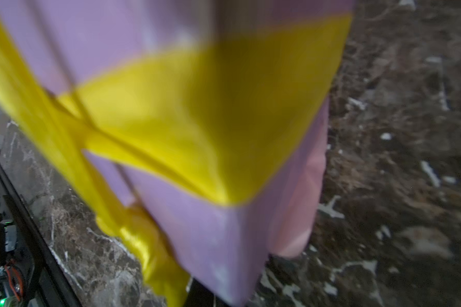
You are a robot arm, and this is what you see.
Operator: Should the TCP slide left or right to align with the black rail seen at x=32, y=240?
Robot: left
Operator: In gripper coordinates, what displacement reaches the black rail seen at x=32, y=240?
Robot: left: 26.0 cm, then down: 12.5 cm, then forward: 10.3 cm
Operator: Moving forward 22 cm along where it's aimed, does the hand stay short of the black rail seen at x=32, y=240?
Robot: nope
